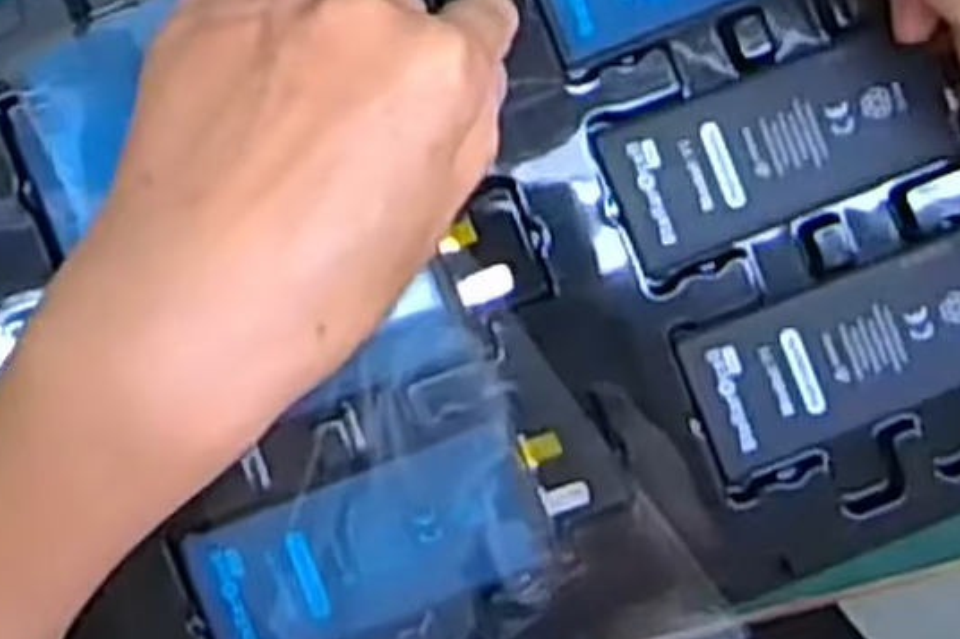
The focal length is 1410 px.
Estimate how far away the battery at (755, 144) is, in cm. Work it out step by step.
Edge pixels: (618, 208), (942, 74)
Physical span: about 9.9 cm
Span in the image = sqrt((942 - 618)^2 + (208 - 74)^2) = 351 px
Depth = focal length * physical span / span in the image = 1410 * 9.9 / 351 = 39.8 cm
